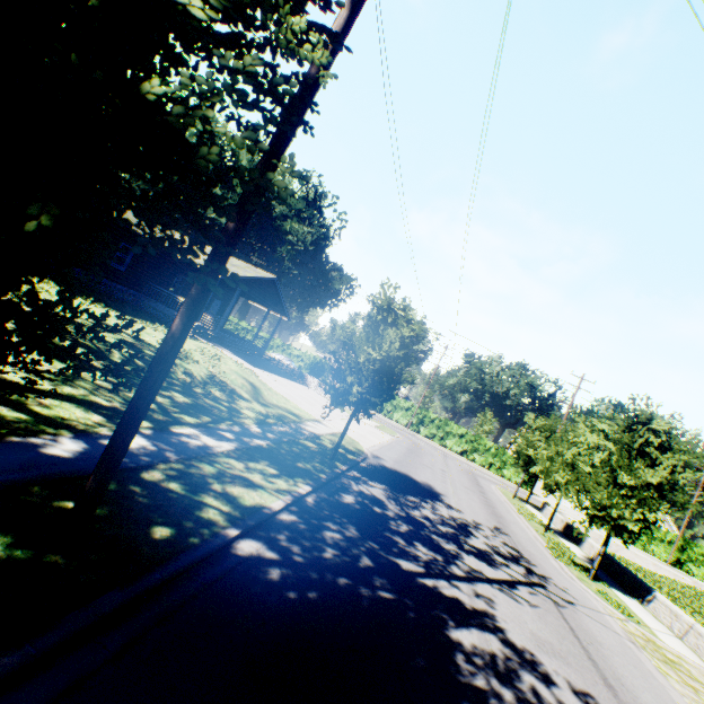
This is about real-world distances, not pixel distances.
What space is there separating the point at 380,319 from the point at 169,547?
389 inches

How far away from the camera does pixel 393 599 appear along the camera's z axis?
6.21 metres

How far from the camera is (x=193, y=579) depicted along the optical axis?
14.7 feet

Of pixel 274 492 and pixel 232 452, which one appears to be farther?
pixel 232 452

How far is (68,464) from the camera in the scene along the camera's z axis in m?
5.28

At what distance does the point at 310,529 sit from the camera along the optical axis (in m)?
7.24

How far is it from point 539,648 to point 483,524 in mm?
8437

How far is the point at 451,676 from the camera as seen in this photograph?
5044 millimetres

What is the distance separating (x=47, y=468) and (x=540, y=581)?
13.0m

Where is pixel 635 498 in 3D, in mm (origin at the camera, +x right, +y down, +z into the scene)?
(10339, 5328, 13284)

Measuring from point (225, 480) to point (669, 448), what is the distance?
1655cm

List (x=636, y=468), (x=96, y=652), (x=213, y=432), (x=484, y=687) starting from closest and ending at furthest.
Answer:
(x=96, y=652), (x=484, y=687), (x=213, y=432), (x=636, y=468)

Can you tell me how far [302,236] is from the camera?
68984 millimetres

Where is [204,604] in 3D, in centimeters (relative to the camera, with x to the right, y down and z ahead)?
(-171, 292, 420)

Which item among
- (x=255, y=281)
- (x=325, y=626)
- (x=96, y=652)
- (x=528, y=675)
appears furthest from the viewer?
(x=255, y=281)

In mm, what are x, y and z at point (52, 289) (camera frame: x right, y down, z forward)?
(-12161, -2539, 14544)

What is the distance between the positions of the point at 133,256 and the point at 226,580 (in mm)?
23608

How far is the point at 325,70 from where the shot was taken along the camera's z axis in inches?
172

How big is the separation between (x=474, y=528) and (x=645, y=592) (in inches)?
313

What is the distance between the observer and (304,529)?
7.11 m

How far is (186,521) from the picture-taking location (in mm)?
5320

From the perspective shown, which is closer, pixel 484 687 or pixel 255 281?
pixel 484 687

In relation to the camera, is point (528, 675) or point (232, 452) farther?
point (232, 452)
